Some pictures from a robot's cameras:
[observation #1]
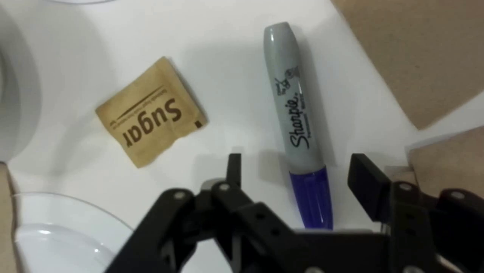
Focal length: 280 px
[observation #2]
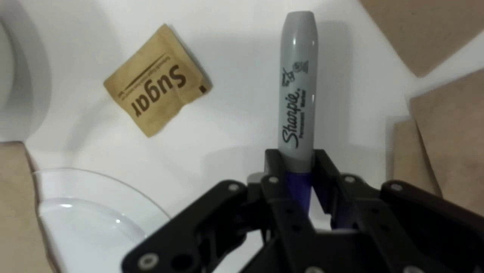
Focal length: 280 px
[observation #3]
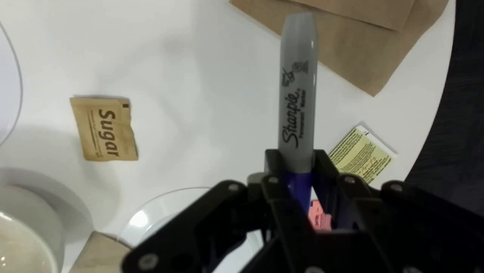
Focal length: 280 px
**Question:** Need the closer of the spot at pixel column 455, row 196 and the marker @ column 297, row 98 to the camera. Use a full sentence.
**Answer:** Of the marker @ column 297, row 98 and the spot at pixel column 455, row 196, the one nearer the lens is the marker @ column 297, row 98.

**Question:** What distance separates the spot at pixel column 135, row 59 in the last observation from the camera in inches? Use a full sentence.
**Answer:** The camera sees the spot at pixel column 135, row 59 in the last observation at a depth of 9.3 in.

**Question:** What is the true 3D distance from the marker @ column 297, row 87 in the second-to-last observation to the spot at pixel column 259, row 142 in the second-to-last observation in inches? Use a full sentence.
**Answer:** The distance from the marker @ column 297, row 87 in the second-to-last observation to the spot at pixel column 259, row 142 in the second-to-last observation is 2.3 in.

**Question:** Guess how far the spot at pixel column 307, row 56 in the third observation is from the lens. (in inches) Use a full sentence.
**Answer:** The distance from the camera to the spot at pixel column 307, row 56 in the third observation comes out to 5.7 in.

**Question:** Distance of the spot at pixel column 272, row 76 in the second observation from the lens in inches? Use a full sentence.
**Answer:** Relative to the camera, the spot at pixel column 272, row 76 in the second observation sits at a depth of 7.0 in.

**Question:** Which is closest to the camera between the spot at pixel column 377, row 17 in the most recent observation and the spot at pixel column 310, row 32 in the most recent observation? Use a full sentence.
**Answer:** Between the spot at pixel column 377, row 17 in the most recent observation and the spot at pixel column 310, row 32 in the most recent observation, the one closer to the camera is the spot at pixel column 310, row 32 in the most recent observation.

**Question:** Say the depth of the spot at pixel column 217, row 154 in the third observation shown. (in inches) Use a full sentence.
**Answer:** The scene depth at the spot at pixel column 217, row 154 in the third observation shown is 11.2 in.

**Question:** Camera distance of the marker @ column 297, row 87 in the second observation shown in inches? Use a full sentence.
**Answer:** The range from the camera to the marker @ column 297, row 87 in the second observation shown is 5.9 in.

